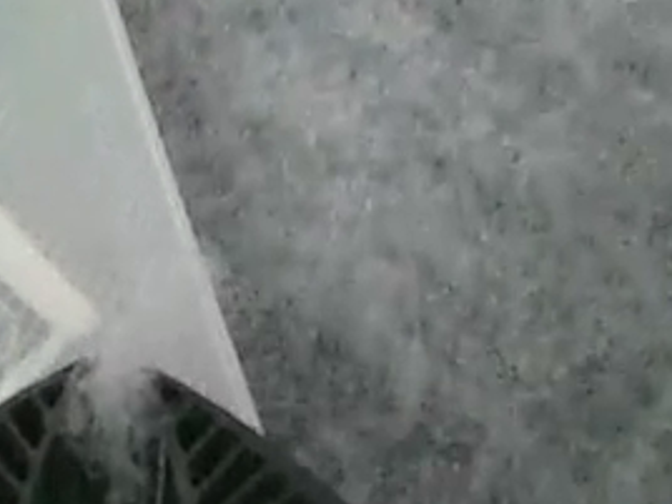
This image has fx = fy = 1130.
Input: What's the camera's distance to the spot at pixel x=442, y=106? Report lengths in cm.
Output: 19.0 centimeters.
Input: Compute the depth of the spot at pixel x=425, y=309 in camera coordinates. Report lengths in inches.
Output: 7.2 inches.
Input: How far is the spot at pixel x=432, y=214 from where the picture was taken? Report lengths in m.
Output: 0.186 meters.
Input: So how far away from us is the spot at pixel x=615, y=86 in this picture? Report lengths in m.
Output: 0.199 meters.
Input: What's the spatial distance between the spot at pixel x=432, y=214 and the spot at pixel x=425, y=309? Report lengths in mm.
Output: 16 millimeters.
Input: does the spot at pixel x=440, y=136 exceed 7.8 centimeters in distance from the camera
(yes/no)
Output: Yes.
